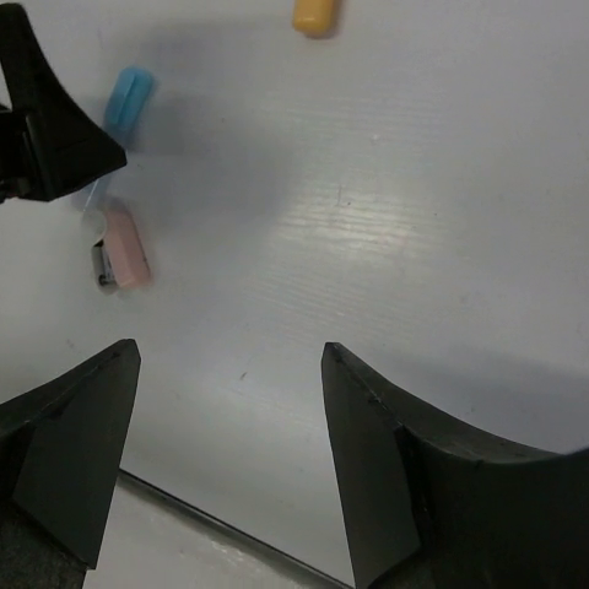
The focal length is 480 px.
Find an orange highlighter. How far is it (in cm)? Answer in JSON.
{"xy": [313, 19], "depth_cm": 28.9}
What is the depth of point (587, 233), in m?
0.245
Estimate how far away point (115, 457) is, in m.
0.126
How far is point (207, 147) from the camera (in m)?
0.342
